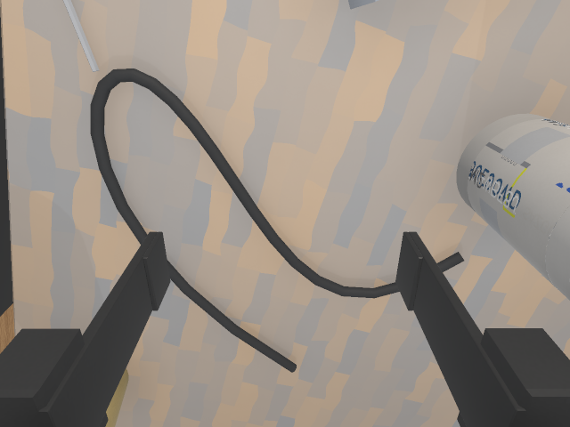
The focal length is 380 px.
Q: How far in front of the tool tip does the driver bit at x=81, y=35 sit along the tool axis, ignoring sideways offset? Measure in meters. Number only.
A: 0.086
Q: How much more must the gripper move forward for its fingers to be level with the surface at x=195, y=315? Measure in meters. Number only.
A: 0.088
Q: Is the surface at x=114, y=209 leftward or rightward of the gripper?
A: left
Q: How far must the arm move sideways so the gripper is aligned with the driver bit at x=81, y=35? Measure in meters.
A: left 0.099
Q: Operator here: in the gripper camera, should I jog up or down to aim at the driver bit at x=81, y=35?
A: up
